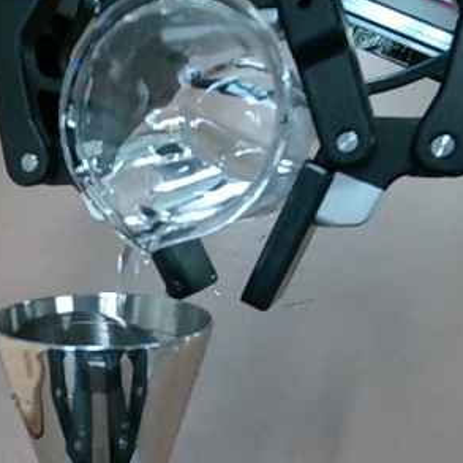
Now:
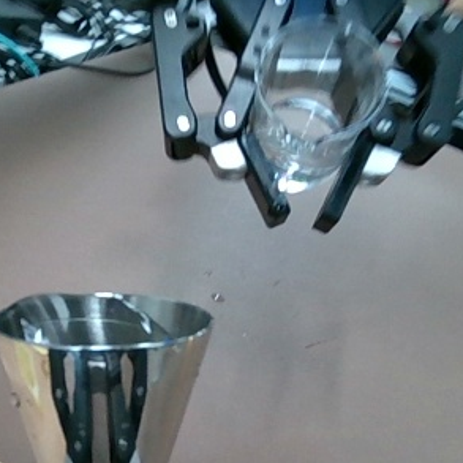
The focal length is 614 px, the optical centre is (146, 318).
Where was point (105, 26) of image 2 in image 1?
out of view
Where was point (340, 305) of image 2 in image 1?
[335, 264]
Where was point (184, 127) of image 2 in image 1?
moved
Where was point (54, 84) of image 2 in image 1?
hidden
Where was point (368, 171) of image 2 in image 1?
moved
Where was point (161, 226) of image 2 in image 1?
hidden
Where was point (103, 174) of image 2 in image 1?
hidden
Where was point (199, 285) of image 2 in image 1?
hidden
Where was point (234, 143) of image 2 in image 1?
moved
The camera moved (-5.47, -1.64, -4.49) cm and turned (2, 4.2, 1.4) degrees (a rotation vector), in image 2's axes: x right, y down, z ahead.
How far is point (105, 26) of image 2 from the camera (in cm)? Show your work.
In image 1: out of view, so can't triangulate
Depth ≈ 100.3 cm
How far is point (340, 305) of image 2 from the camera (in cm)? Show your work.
In image 1: (335, 264)
Lens distortion: small
With the camera's turn undone = (335, 264) rotated by (-2, -4.2, -1.4) degrees = (285, 282)
Disparity in x = 285 − 340 = -55 px
Pixels from centre = 285 − 146 = 139 px
Depth = (focal length × move right − pixels from centre × move ahead) / disparity = (614 × (-5.47) − 139 × (-4.49)) / (-55) = (-3358.58 − (-624.11)) / (-55) = -2734.47 / (-55) = 49.7 cm
